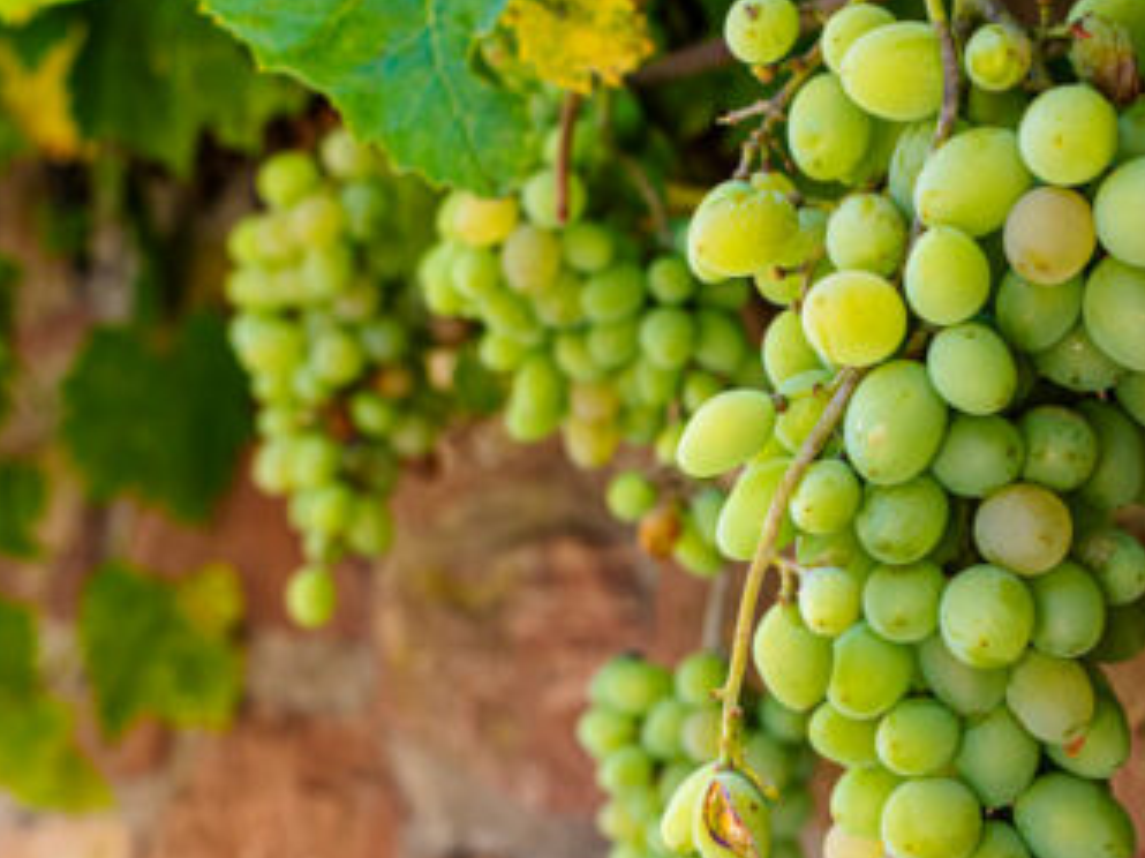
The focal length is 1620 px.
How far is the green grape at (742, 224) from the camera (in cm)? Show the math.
Edge pixels: (687, 232), (796, 232)
Actual size: about 2.8 cm
Size in pixels = 796 - 687 = 109 px
Distance from the camera = focal length * actual size / size in pixels = 1620 * 2.8 / 109 = 41.6 cm
